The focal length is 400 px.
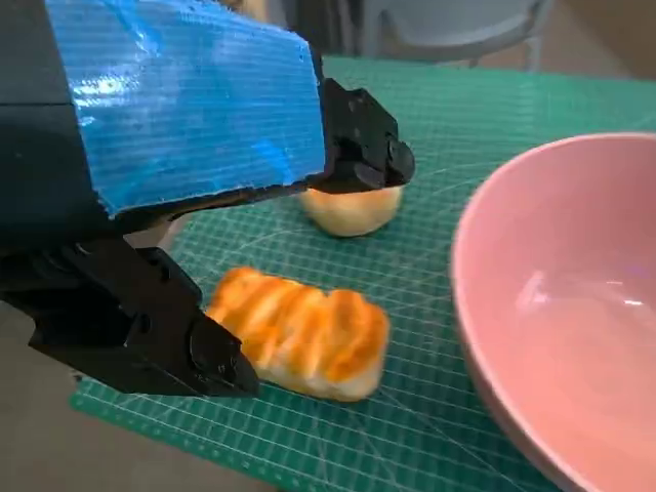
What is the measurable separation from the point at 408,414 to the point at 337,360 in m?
0.06

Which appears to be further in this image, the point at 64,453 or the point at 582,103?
the point at 582,103

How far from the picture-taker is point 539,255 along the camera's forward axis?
0.822 feet

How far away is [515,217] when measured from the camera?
0.761ft

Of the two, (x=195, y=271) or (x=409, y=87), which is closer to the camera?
(x=195, y=271)

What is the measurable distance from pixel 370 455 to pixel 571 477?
113 millimetres

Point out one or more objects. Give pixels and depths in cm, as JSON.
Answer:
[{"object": "striped bread", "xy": [302, 332], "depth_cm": 22.1}, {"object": "bun", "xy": [351, 210], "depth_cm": 28.0}]

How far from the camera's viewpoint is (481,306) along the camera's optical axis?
21.4 cm

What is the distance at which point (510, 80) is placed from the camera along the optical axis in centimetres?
41.0

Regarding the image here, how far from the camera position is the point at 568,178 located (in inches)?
9.12

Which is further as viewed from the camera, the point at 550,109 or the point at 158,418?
the point at 550,109

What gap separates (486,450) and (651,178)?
0.18 m

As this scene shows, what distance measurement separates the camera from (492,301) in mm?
229

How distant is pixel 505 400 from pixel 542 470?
28 millimetres

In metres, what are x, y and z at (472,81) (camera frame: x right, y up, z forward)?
(0.151, 0.174, 0.415)

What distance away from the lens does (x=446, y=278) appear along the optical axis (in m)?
0.28

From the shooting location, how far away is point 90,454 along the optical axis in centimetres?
22.8

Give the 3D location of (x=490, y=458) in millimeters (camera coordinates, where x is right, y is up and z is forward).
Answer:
(86, -110, 209)
